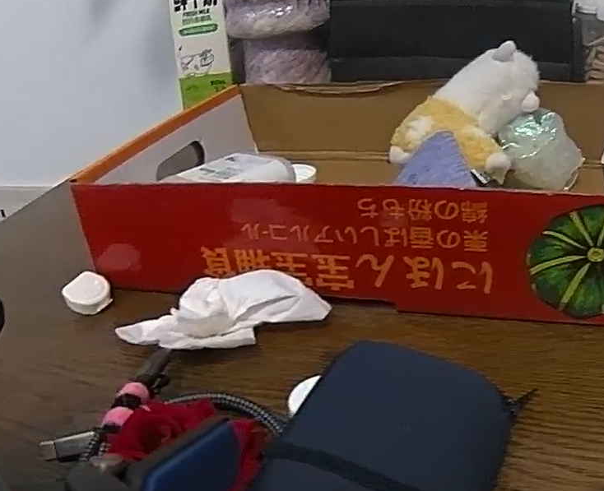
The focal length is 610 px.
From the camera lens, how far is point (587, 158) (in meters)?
0.440

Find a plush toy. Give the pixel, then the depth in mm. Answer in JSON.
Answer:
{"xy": [479, 100], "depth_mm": 394}

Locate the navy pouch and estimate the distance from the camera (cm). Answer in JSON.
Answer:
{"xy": [373, 468], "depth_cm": 17.3}

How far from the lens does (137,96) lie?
938 millimetres

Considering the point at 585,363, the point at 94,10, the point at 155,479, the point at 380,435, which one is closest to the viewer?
the point at 155,479

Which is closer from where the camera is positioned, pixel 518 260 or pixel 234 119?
pixel 518 260

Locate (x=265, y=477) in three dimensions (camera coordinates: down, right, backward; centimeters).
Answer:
(6.7, -1.3, -17.1)

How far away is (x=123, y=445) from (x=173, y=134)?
29.3cm

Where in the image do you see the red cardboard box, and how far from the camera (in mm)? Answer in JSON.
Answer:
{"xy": [380, 254], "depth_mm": 289}

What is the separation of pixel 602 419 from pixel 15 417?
10.72 inches

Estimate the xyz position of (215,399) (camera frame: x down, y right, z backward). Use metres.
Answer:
(0.063, -0.038, -0.249)

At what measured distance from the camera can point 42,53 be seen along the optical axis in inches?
38.95

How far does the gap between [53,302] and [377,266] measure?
0.216m

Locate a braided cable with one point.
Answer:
(250, 407)

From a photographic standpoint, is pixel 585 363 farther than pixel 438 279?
No

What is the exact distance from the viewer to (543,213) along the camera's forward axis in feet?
0.815

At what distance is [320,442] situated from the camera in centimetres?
18.3

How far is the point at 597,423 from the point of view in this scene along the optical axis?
214mm

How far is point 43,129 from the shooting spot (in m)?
1.068

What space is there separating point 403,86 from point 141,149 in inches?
8.29

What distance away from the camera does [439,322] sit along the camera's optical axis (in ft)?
0.956
